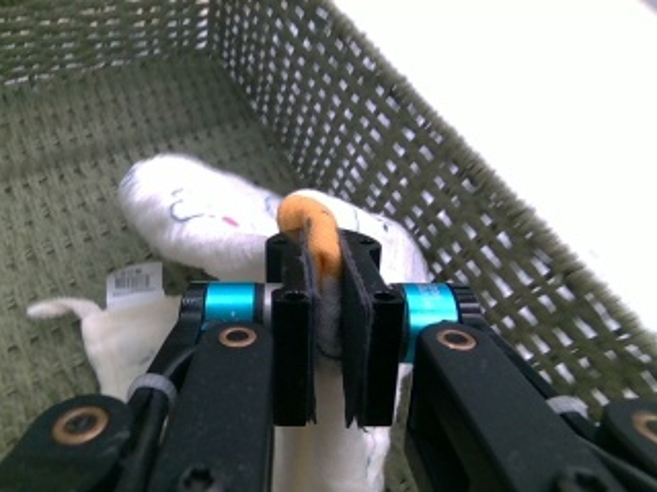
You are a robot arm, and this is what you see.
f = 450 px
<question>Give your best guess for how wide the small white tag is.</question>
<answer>3cm.</answer>
